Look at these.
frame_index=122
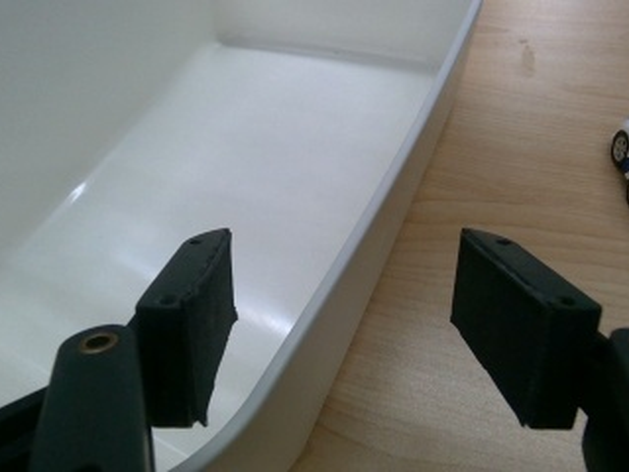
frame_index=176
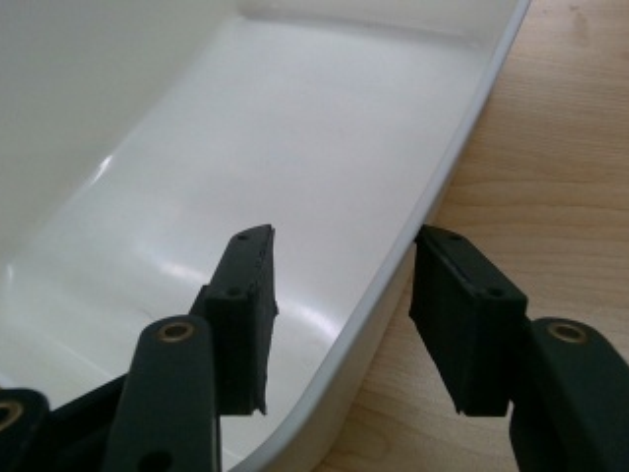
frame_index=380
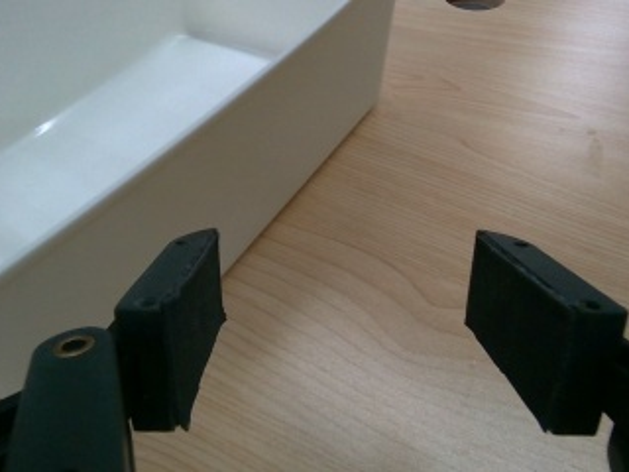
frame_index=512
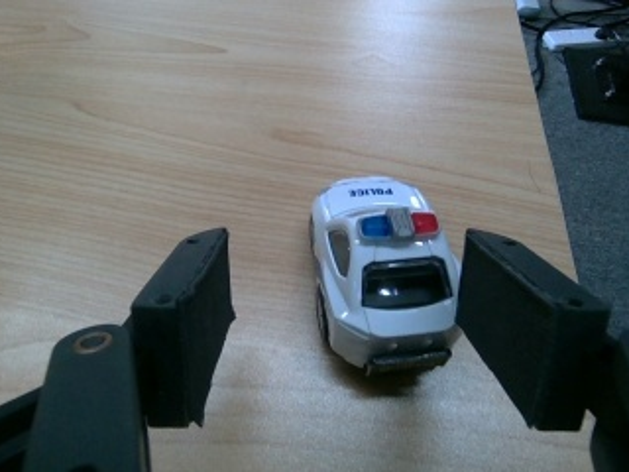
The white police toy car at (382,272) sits 4 inches from the camera.
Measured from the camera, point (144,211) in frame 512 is 6 inches away.
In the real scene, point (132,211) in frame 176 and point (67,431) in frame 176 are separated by 7 inches, point to point.
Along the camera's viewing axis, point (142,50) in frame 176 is 10 inches out.
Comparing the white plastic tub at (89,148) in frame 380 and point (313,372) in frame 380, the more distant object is the white plastic tub at (89,148) in frame 380.
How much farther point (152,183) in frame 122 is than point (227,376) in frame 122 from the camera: 3 inches.
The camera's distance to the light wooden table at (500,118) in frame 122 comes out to 9 inches.
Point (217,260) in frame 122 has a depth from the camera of 3 inches.
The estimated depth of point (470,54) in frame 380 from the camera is 12 inches.
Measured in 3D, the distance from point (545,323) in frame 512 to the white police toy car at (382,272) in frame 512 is 2 inches.
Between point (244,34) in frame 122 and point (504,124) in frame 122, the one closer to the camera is point (504,124) in frame 122.
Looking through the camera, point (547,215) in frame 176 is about 7 inches away.
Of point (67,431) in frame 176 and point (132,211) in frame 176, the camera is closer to point (67,431) in frame 176.
